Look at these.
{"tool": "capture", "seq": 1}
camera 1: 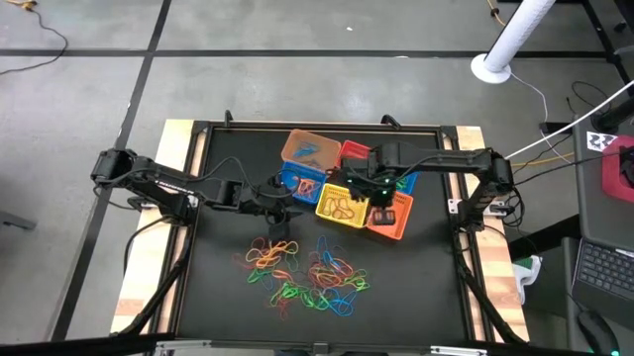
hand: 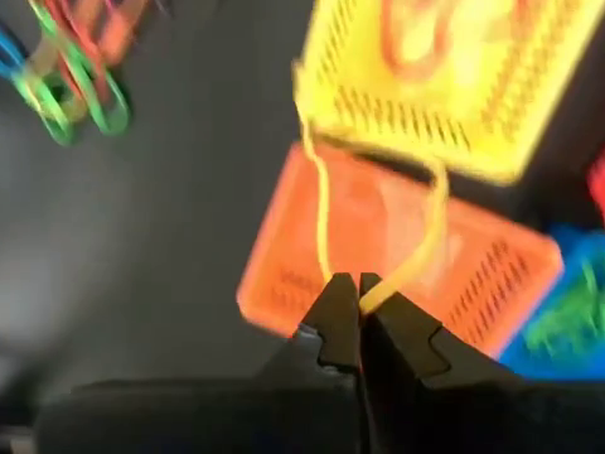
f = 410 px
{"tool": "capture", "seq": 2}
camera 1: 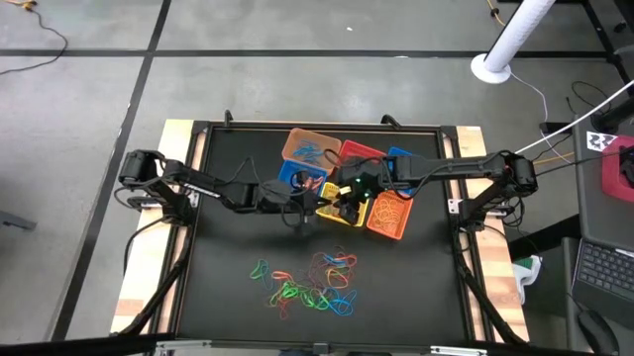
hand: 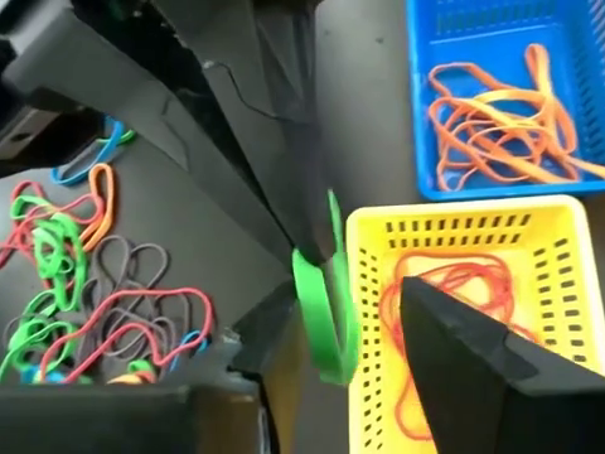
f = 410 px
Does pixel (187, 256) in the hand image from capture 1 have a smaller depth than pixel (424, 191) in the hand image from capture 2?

No.

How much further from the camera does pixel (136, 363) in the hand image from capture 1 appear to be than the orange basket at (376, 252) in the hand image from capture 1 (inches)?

About 2.9 inches.

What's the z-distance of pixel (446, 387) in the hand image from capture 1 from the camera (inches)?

About 2.1 inches.

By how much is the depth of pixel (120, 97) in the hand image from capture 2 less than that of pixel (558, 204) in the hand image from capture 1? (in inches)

6.3 inches.

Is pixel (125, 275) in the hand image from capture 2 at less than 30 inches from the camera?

Yes.

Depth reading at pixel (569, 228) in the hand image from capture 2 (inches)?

About 7.7 inches.

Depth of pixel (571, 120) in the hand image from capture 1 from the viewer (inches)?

About 9.3 inches.

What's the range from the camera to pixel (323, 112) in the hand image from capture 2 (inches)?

About 12.0 inches.

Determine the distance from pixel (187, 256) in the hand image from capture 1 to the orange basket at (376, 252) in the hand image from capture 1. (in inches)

About 5.5 inches.

